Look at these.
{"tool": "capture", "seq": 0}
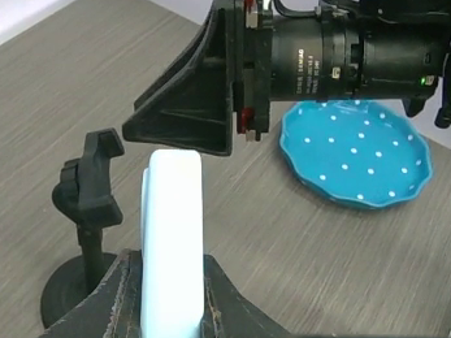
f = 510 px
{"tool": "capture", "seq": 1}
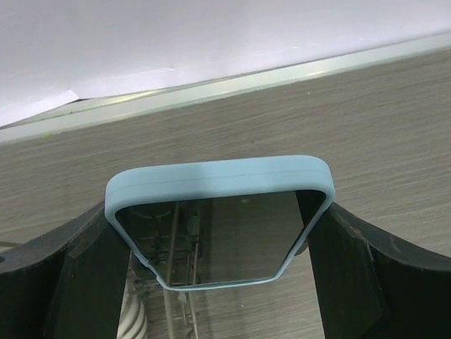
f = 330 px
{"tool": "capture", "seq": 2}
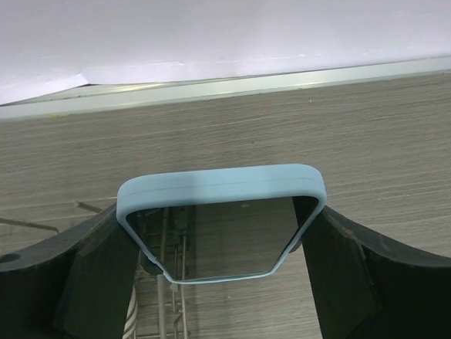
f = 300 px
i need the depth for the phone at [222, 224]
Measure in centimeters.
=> 11.7
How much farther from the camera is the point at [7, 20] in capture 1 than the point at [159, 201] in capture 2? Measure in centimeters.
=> 24.1
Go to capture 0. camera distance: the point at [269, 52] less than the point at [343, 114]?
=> Yes
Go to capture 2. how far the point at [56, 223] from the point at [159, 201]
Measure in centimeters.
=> 36.5
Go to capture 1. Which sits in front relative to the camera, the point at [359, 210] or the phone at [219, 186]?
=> phone at [219, 186]
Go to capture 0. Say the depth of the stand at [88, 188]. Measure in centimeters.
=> 32.8
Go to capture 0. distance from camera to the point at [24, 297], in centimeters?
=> 49.4
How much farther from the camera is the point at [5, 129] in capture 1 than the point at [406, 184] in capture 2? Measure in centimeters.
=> 11.5
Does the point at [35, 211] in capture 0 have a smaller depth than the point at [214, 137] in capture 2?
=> No
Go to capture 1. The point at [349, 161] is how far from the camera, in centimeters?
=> 41.4
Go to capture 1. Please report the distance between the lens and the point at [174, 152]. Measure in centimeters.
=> 44.4
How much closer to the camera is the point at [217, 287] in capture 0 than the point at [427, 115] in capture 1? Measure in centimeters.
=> 31.0
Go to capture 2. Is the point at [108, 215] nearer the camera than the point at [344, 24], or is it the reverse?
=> point at [108, 215]
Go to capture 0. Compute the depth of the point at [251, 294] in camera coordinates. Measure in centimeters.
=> 53.8
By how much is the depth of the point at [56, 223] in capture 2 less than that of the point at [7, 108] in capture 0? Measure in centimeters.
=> 26.7
